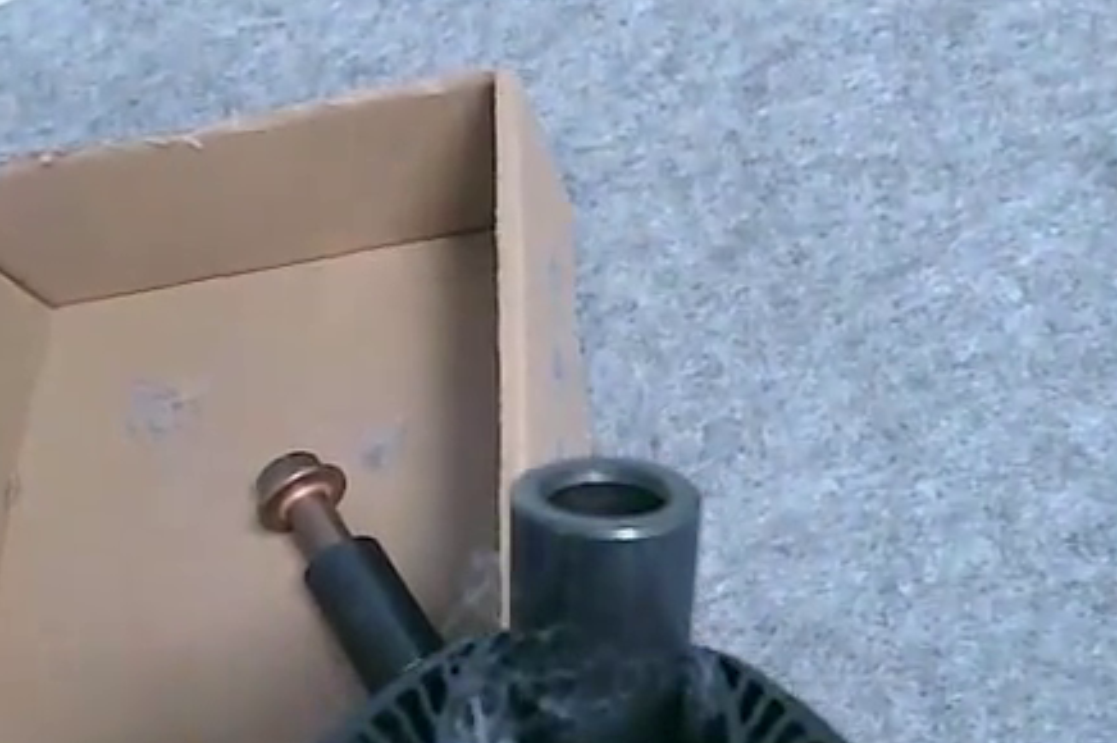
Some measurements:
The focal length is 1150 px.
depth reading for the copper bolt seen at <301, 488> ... 26 centimeters
